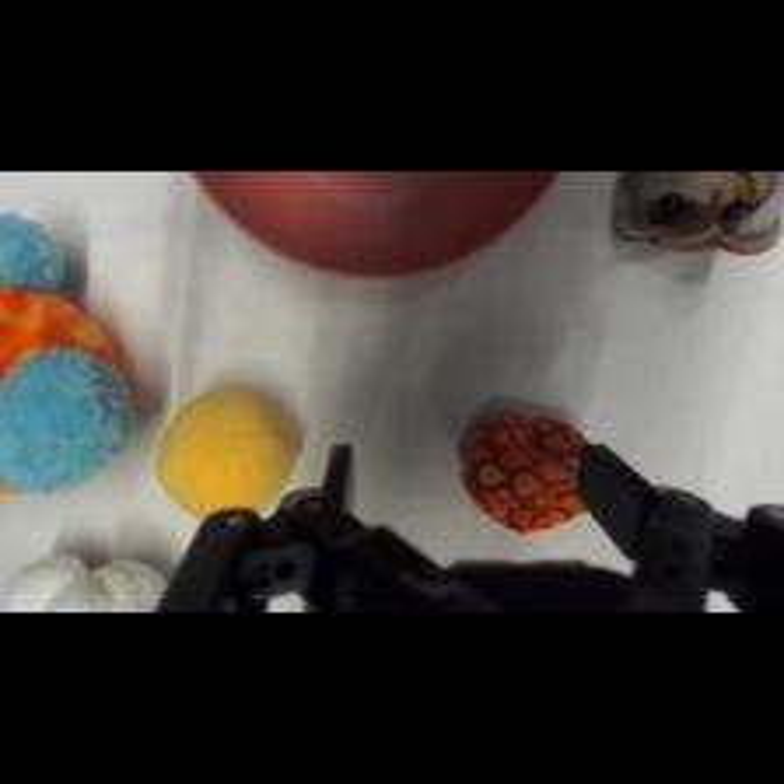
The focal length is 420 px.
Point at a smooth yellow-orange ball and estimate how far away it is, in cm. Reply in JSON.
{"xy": [229, 449], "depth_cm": 19.3}
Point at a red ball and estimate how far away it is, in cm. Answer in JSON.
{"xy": [523, 470], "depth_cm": 20.6}
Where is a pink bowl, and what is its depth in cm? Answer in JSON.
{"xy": [372, 215], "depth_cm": 22.6}
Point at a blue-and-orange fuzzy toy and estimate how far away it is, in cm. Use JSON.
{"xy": [61, 393], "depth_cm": 17.8}
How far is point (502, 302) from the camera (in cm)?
23.9
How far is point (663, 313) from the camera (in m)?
0.24
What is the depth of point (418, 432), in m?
0.25
